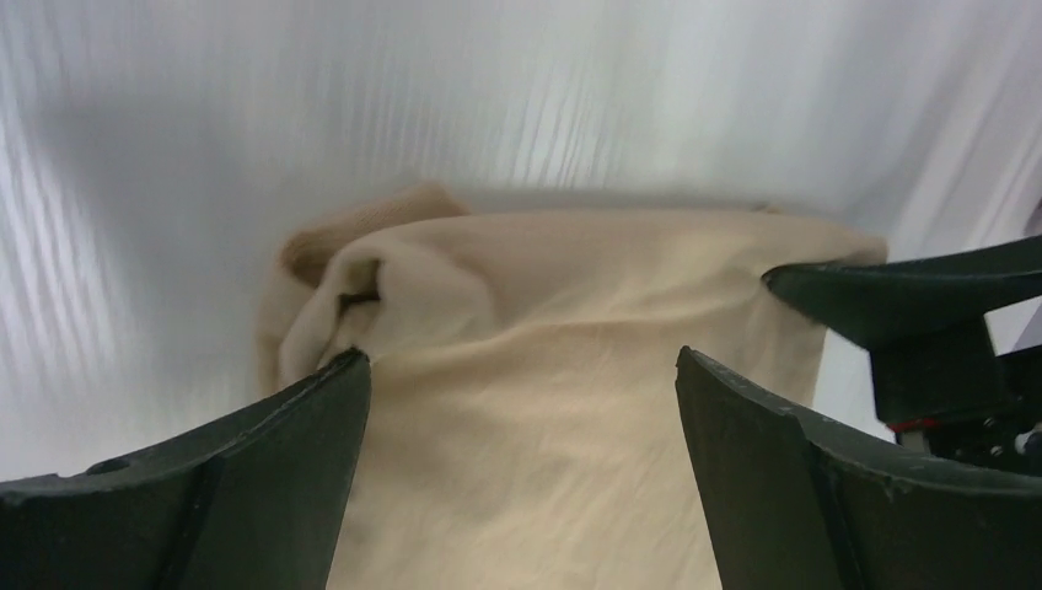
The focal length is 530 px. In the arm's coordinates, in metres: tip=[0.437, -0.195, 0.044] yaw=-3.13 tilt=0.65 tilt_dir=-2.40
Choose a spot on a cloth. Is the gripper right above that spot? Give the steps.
Cloth: pixel (528, 406)
Where the gripper would land: (493, 334)
Offset right in the picture ≈ 0.012 m
Offset up in the picture ≈ -0.030 m
Picture right, in the arm's axes = (cos(yaw), sin(yaw)) = (cos(-3.13), sin(-3.13)) = (-1.000, -0.012)
Picture up, in the arm's axes = (-sin(yaw), cos(yaw)) = (0.012, -1.000)
Move = offset right × picture right + offset up × picture up = 0.012 × (-1.000, -0.012) + (-0.030) × (0.012, -1.000) = (-0.012, 0.030) m
Target = tip + move = (0.437, -0.195) + (-0.012, 0.030) = (0.425, -0.165) m
Distance to move = √((-0.012)² + 0.030²) = 0.032 m
Lined up (within 0.02 m)? 0.032 ≥ 0.02, so no
